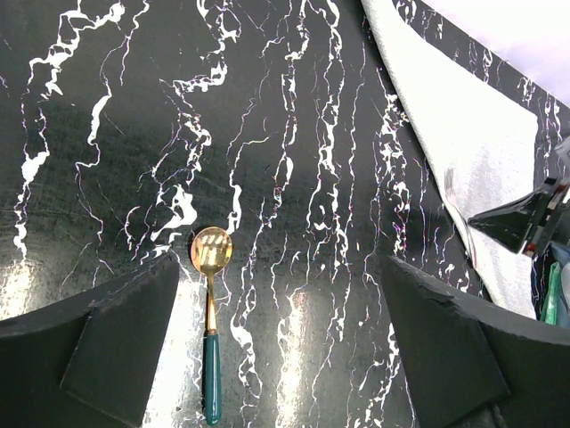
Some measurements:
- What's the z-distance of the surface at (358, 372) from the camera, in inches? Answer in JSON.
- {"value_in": 16.6}
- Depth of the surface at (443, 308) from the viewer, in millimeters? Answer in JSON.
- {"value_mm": 94}
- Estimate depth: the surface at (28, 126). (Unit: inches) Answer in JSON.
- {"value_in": 11.0}
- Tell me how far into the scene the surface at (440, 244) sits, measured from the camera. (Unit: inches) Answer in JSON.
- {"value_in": 20.4}
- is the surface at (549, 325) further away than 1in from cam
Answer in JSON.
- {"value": true}
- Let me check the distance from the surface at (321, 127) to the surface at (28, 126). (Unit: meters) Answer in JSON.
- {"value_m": 0.296}
